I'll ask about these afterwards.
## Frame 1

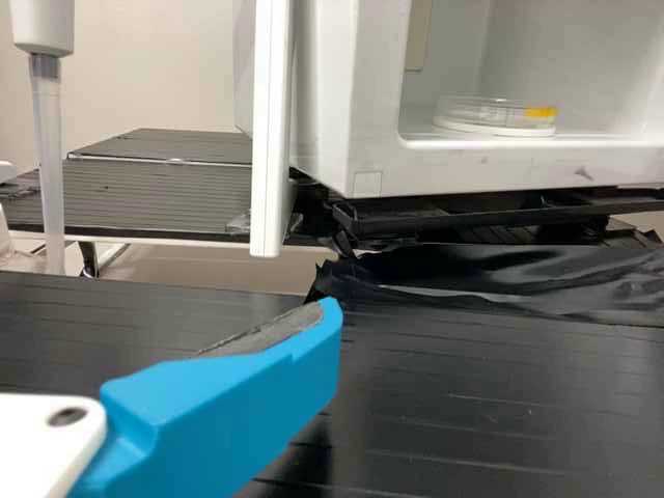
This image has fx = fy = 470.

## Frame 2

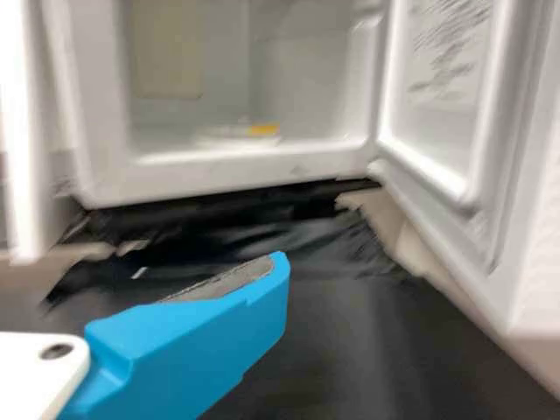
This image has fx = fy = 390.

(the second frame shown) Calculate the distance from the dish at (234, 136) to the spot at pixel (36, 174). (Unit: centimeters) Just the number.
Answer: 17.7
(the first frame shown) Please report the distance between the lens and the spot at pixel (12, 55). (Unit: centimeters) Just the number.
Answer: 96.6
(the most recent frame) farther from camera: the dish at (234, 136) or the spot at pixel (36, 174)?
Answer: dish at (234, 136)
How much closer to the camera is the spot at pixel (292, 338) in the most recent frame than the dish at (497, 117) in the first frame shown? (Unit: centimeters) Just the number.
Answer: 14.4
